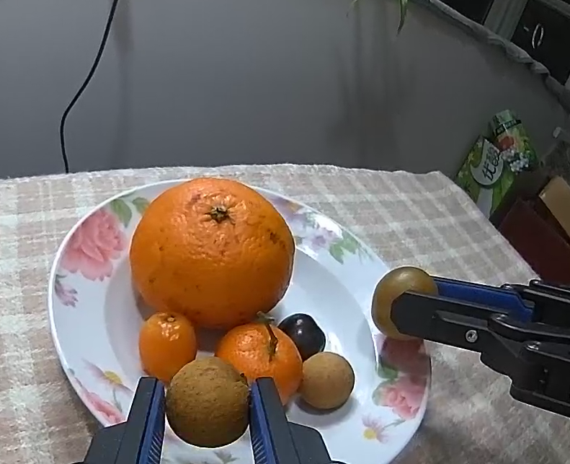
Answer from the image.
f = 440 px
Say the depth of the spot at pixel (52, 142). 421 mm
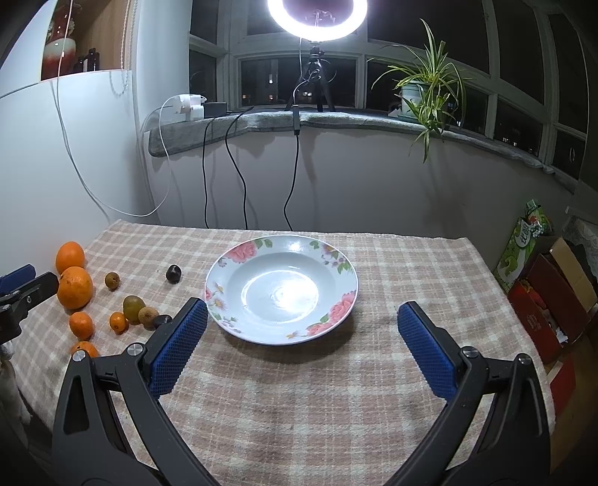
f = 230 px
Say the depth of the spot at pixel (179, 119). 560 mm
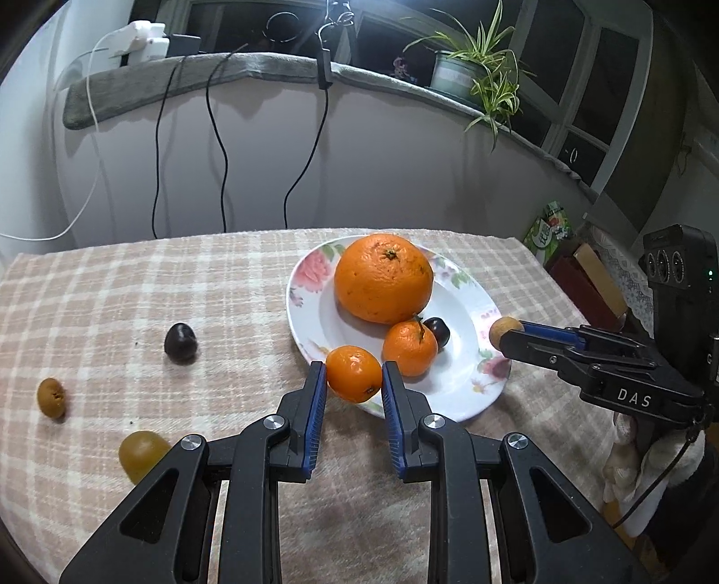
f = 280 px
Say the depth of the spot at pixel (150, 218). 360 mm
